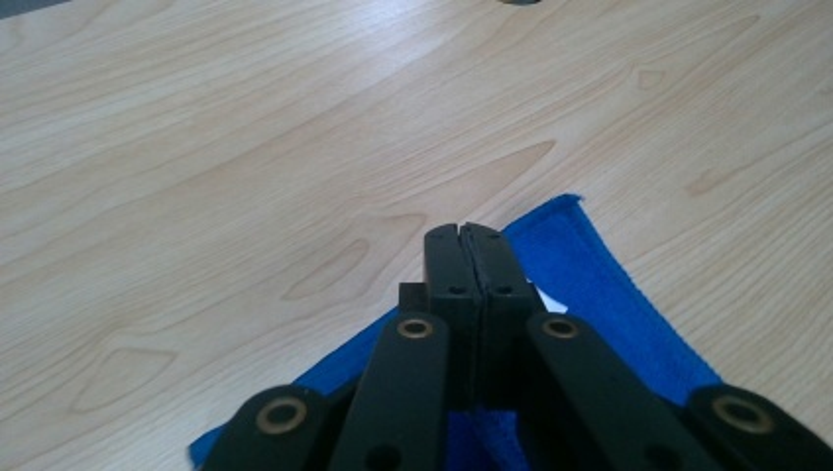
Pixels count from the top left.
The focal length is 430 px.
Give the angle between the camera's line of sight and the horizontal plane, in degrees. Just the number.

63

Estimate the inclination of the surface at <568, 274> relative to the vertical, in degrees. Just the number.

88

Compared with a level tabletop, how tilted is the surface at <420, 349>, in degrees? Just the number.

43

